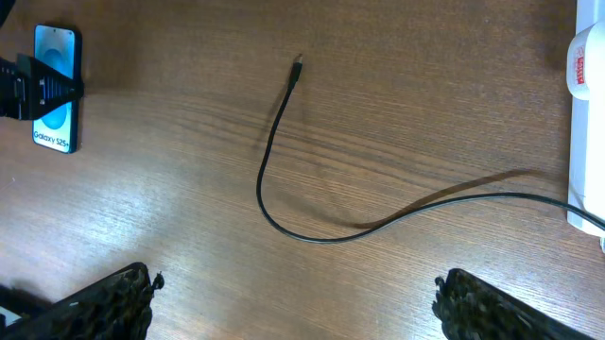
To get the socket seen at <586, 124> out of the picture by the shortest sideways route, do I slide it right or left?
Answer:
Right
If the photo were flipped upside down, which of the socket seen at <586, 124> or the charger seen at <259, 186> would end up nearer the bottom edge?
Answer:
The socket
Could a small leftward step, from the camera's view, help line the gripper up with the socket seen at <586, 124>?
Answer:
No
